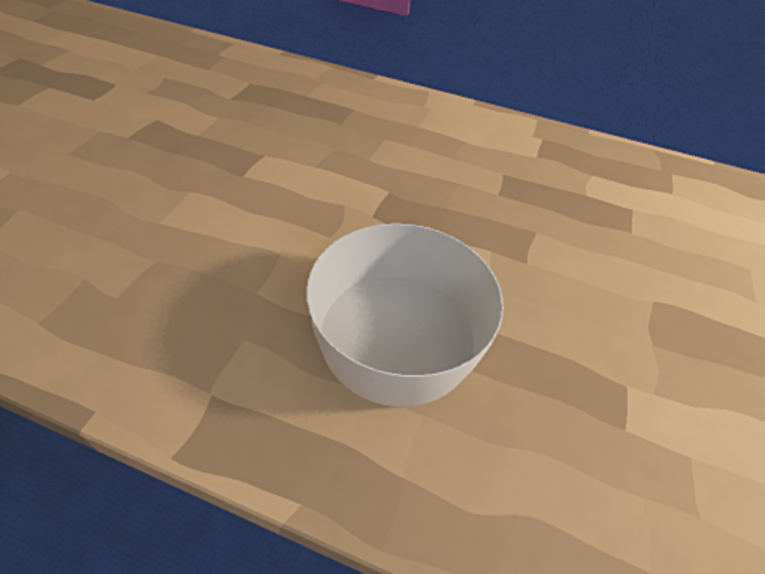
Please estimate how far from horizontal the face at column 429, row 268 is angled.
80 deg
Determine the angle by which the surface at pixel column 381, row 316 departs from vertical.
90 deg
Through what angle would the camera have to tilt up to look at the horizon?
50 deg
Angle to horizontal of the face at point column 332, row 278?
81 deg
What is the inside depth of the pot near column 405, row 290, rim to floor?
6 cm
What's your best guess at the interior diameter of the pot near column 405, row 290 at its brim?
15 cm
